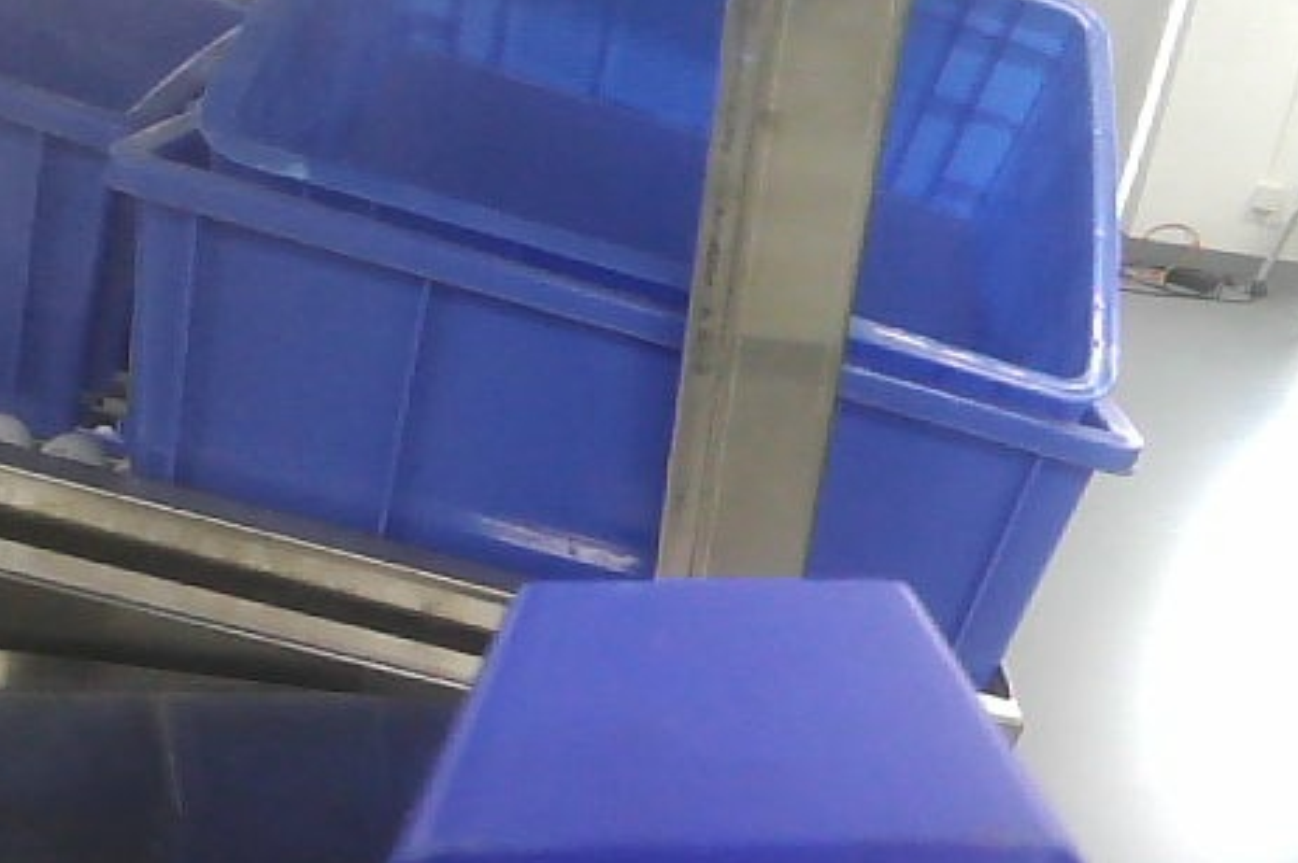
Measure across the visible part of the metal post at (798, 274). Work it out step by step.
Physical size ≈ 6.0 cm
Endpoints: (700, 260), (852, 282)
Size in the image = sqrt((852 - 700)^2 + (282 - 260)^2) = 154 px
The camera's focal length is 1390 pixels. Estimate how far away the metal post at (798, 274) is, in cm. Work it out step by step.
Distance = focal length * physical size / size in the image = 1390 * 6.0 / 154 = 54.2 cm
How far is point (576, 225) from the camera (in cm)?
86.4
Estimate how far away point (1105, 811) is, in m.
2.050
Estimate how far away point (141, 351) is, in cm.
63.3
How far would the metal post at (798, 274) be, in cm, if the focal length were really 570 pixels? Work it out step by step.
Distance = focal length * physical size / size in the image = 570 * 6.0 / 154 = 22.2 cm
